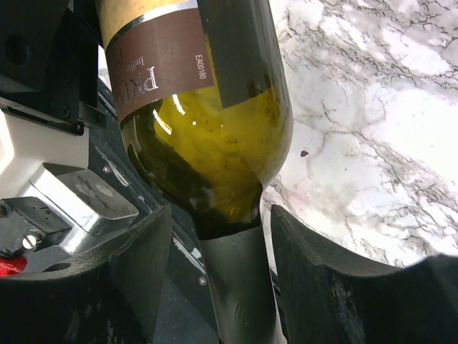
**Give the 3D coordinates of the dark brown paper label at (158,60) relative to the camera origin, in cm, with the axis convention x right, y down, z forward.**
[-2.5, -3.8, 9.5]

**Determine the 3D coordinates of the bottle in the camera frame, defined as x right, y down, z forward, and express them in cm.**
[-1.1, -2.9, 9.6]

